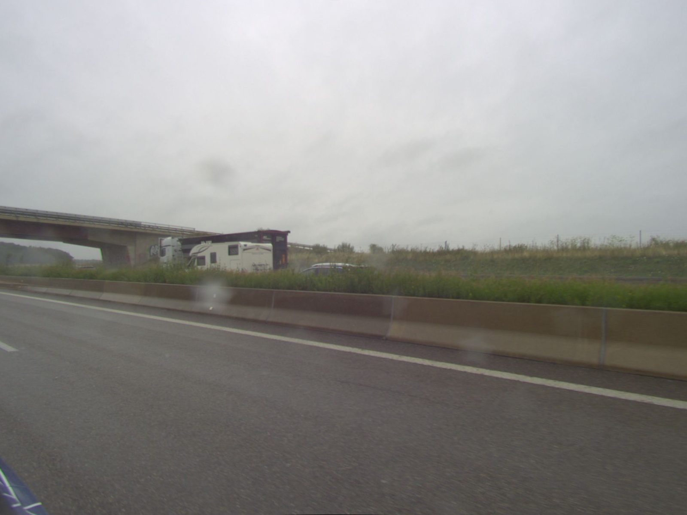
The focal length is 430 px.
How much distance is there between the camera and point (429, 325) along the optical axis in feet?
25.3

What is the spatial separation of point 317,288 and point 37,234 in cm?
6293

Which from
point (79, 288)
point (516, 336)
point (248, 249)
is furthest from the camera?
point (248, 249)

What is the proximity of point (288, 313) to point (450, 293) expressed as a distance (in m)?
4.04

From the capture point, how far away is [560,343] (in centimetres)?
631

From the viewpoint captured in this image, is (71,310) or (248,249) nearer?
(71,310)

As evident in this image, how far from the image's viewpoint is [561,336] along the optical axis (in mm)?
6326

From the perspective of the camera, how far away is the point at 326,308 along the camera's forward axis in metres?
9.40

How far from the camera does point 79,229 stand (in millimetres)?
60460

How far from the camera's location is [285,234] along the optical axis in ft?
90.8

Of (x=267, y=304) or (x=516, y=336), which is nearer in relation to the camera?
(x=516, y=336)

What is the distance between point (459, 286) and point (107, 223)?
220 feet

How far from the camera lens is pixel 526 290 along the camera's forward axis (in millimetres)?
7441

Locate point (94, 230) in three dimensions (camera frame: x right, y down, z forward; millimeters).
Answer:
(-36271, -3839, 61807)

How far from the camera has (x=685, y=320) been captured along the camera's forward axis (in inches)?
215

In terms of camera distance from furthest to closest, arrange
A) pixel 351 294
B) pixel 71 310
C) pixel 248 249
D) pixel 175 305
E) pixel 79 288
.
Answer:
pixel 248 249
pixel 79 288
pixel 71 310
pixel 175 305
pixel 351 294

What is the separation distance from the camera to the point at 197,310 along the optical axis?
495 inches

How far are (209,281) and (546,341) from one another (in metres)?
10.0

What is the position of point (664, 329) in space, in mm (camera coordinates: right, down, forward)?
(4125, 899, 5573)

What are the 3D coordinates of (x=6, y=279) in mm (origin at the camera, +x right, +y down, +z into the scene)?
(-23771, 1518, 29842)

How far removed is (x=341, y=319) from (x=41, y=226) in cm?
6309

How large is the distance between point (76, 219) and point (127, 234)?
7.09 meters

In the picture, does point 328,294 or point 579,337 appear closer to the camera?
point 579,337
